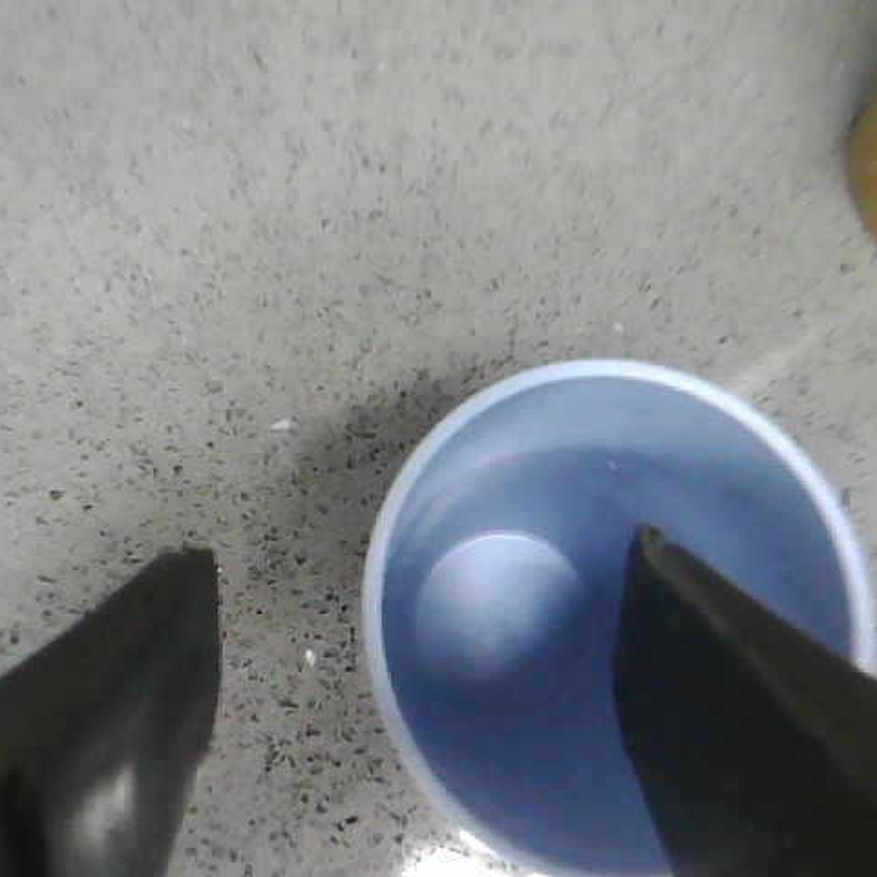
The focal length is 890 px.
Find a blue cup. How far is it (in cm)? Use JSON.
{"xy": [516, 507], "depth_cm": 22.8}
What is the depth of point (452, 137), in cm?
27.4
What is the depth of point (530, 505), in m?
0.226
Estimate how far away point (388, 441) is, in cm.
24.7
